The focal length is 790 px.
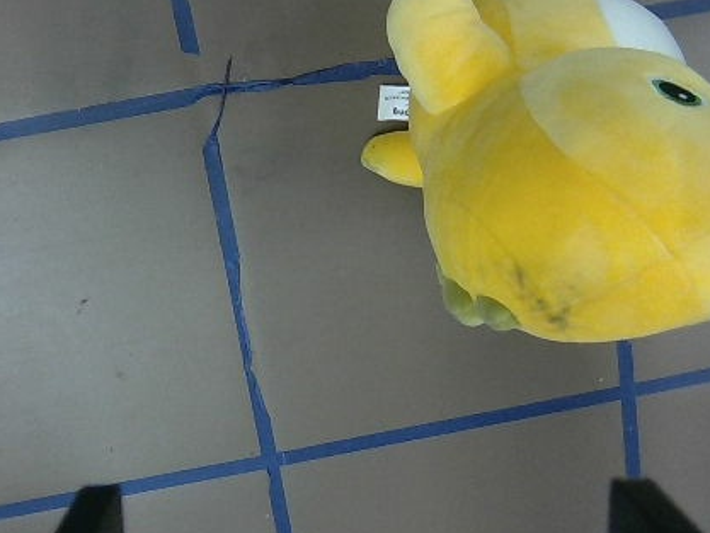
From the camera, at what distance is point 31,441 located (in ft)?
1.595

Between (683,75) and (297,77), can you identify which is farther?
(297,77)

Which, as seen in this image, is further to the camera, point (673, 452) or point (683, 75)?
point (673, 452)

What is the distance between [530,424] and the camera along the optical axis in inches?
20.82

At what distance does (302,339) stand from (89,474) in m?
0.160

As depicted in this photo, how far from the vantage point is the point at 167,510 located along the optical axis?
51.1 centimetres

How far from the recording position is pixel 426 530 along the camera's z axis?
540mm

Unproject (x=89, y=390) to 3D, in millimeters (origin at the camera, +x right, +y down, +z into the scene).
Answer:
(-164, 77, 482)

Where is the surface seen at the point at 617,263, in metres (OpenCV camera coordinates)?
(0.085, -0.001, 0.266)

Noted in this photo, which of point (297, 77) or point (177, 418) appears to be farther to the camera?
point (177, 418)

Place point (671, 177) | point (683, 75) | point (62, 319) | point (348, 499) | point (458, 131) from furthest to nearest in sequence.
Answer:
1. point (348, 499)
2. point (62, 319)
3. point (458, 131)
4. point (683, 75)
5. point (671, 177)

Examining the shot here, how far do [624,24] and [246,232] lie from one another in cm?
23.3

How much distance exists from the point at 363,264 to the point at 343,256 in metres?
0.014

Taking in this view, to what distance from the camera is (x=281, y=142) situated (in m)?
0.457

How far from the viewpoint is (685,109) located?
0.267 metres

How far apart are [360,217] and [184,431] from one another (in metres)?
0.175

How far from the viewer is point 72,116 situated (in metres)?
0.436

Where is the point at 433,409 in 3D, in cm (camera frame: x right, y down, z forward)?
(4.9, 9.1, 51.7)

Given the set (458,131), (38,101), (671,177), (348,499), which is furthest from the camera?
(348,499)

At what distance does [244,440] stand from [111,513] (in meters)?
0.374

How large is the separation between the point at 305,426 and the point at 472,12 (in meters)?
0.283

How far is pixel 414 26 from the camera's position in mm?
330

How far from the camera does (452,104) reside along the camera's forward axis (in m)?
0.333
